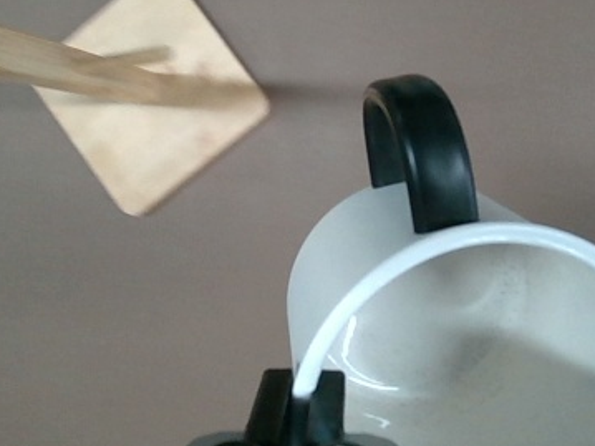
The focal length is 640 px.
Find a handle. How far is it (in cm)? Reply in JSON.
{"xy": [415, 141], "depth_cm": 15.1}
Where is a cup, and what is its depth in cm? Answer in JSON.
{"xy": [493, 340], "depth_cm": 22.4}
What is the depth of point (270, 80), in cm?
55.0
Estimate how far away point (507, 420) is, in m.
0.203
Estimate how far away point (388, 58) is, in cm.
53.6
